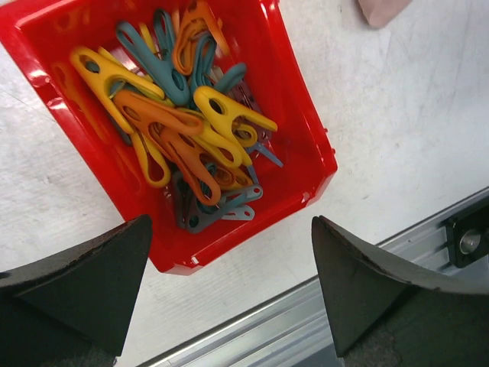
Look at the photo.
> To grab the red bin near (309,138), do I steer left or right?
right
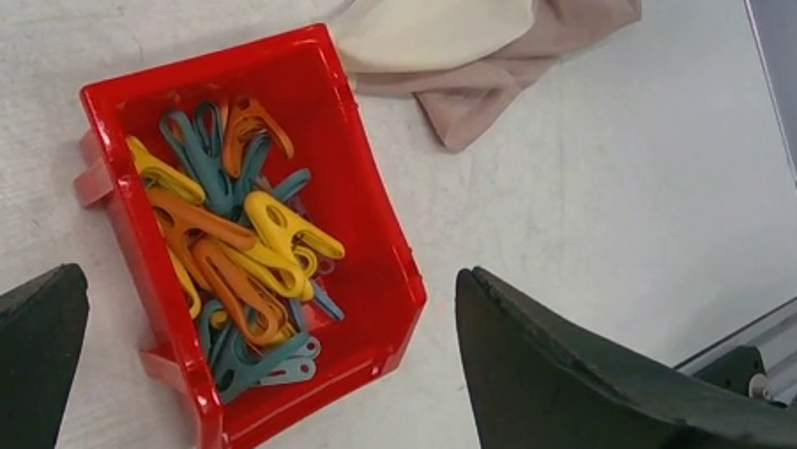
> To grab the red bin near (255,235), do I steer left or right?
left
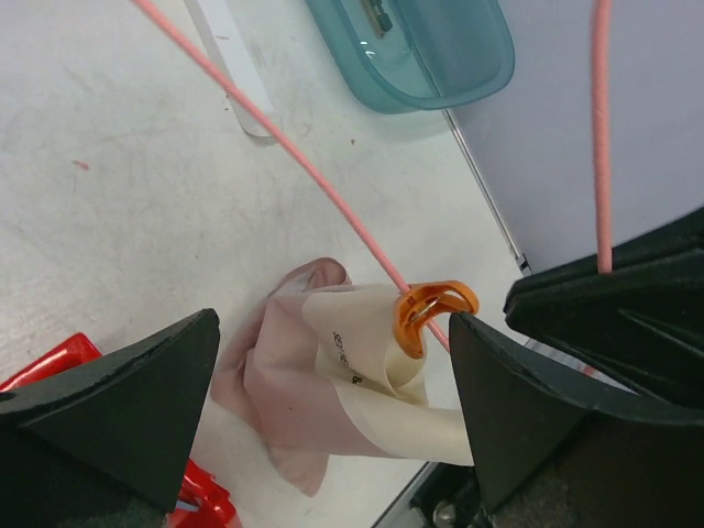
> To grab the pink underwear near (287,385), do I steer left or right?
left
